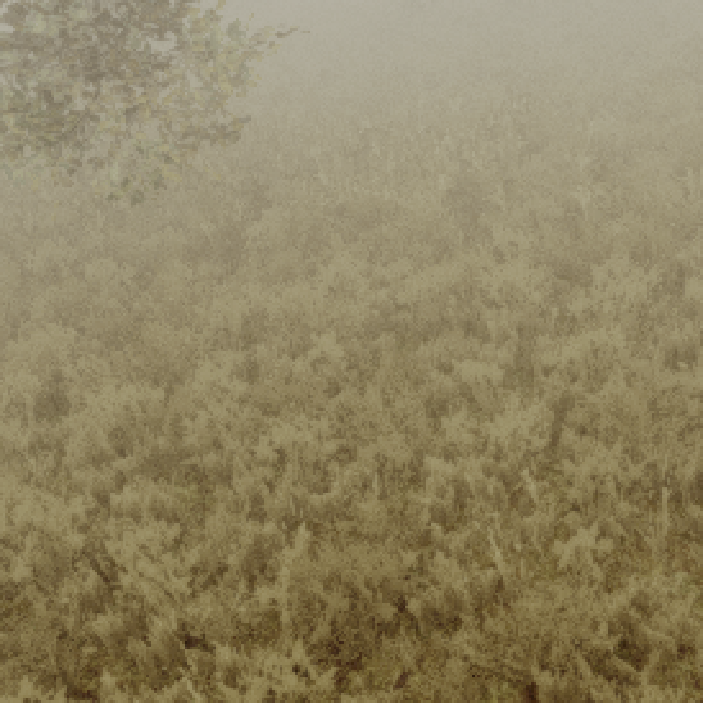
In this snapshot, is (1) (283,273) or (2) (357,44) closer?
(1) (283,273)

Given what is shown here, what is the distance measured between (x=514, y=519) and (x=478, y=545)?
308mm

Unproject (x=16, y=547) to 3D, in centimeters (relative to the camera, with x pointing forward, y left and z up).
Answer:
(572, 225, -131)

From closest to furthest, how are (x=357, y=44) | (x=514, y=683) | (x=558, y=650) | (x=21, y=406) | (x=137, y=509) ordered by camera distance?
(x=558, y=650)
(x=514, y=683)
(x=137, y=509)
(x=21, y=406)
(x=357, y=44)

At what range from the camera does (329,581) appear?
4.85m

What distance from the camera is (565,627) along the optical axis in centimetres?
408

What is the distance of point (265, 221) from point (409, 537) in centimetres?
533

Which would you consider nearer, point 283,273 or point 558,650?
point 558,650

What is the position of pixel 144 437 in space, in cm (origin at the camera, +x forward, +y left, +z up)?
(649, 159, -65)

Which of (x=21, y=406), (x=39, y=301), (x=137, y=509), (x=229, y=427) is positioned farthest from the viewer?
(x=39, y=301)

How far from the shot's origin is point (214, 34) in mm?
8648

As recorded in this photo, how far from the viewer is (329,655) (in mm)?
4734

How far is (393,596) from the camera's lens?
16.3 feet

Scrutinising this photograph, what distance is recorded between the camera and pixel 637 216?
8.00m

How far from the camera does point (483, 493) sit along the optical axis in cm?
548

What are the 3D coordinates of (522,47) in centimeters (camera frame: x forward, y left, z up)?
(1590, -341, 606)

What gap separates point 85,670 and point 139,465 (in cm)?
176

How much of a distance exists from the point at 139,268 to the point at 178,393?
4.15m

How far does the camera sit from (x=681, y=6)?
1669 cm

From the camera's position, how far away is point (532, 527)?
509 centimetres

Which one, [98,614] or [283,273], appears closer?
[98,614]

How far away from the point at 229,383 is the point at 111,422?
115cm

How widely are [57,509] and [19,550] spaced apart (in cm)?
57
